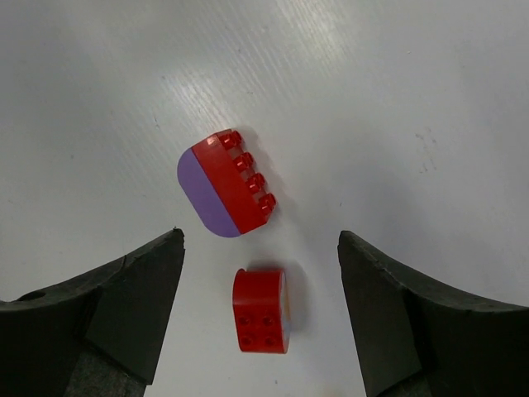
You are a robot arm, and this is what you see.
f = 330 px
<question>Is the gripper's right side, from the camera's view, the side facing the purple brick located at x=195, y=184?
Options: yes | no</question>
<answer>no</answer>
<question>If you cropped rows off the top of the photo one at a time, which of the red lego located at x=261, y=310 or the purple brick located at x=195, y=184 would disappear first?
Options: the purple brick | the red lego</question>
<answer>the purple brick</answer>
